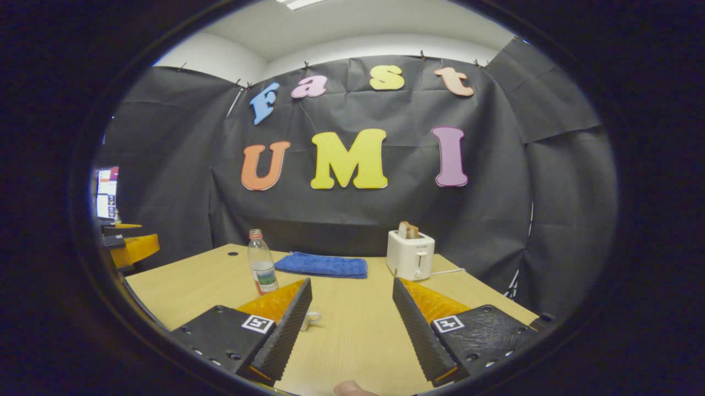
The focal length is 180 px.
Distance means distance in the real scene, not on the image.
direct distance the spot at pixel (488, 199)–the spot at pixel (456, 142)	32.8 centimeters
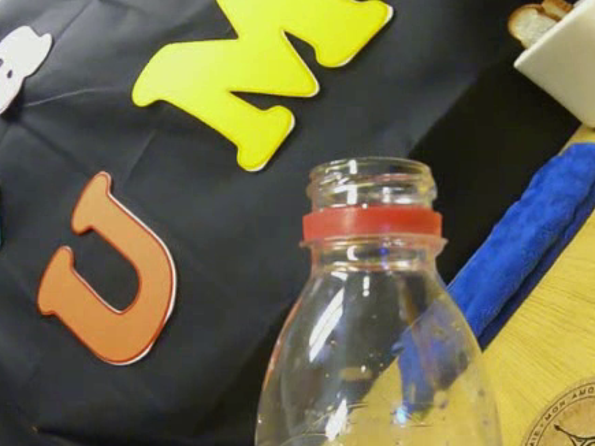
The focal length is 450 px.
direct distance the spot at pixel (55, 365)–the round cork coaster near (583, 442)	80.2 centimeters
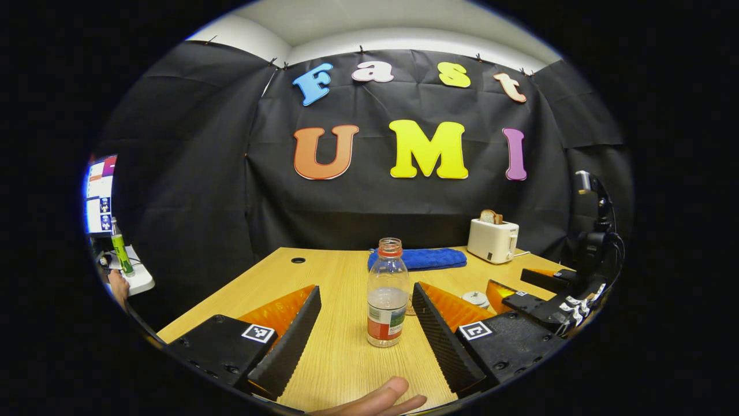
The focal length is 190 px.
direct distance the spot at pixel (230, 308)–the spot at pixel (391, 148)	80.6 centimeters
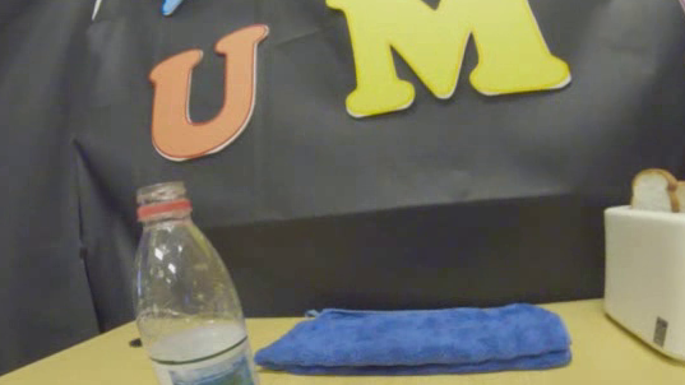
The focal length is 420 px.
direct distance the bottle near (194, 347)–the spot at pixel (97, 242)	92.7 centimeters
